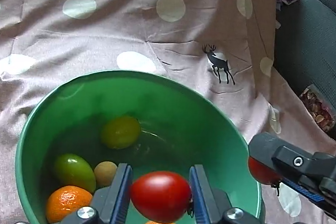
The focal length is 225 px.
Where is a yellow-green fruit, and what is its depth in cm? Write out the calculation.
Location: (121, 132)
Edge pixels: (101, 138), (141, 127)
Size in pixels = sqrt((141 - 101)**2 + (138 - 127)**2) = 41 px
Real size ~ 4.5 cm
Distance from the camera = focal length * real size / size in pixels = 225 * 4.5 / 41 = 24.7 cm
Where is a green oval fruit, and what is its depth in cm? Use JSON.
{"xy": [75, 173], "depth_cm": 18.1}
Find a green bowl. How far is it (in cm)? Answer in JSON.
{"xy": [221, 127], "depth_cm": 23.1}
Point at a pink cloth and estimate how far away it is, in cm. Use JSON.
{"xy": [89, 37], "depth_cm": 36.7}
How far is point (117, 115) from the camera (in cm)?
25.1
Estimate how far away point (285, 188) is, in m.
0.316
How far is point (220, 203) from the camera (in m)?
0.086
